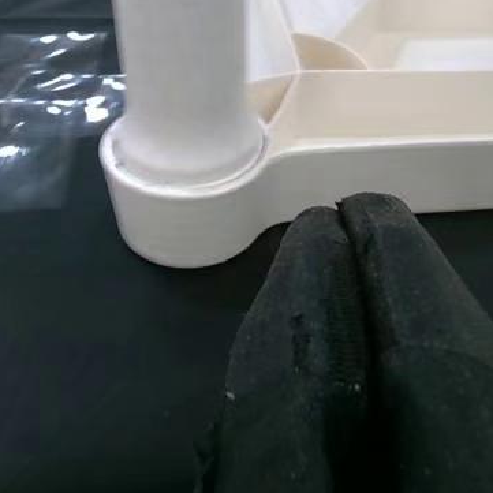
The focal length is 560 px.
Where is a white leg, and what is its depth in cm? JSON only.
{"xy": [187, 133], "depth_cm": 16.7}
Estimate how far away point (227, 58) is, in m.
0.156
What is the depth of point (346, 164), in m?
0.196
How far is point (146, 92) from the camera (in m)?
0.162
